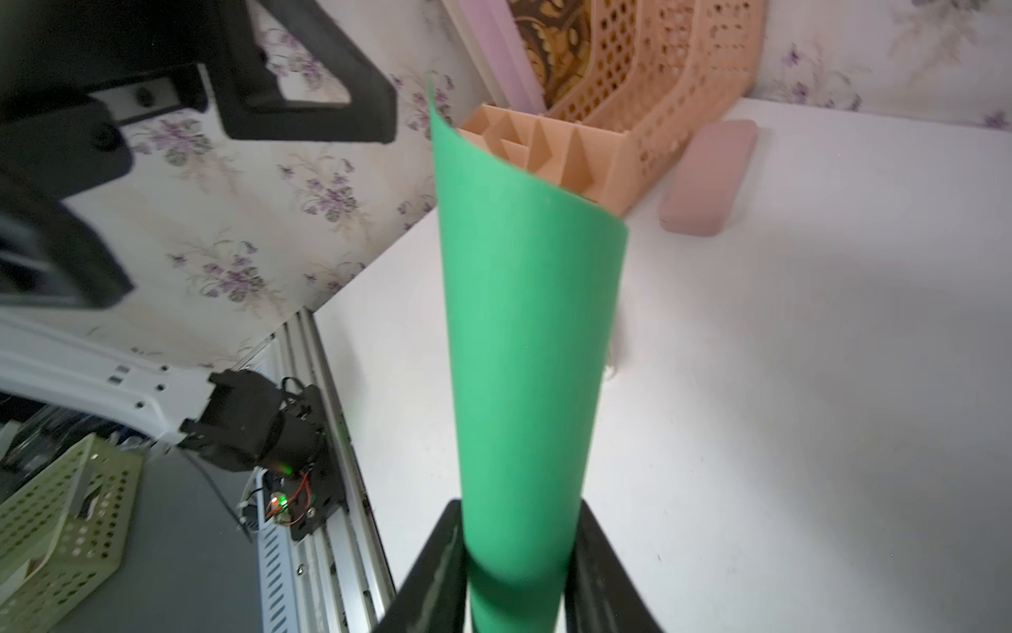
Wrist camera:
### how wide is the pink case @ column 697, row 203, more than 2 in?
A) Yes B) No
A

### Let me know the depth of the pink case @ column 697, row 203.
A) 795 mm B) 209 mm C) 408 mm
C

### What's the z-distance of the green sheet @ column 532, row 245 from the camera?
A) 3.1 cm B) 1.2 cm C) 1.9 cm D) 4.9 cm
D

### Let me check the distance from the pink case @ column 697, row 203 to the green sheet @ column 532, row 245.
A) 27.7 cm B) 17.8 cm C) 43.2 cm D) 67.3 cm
C

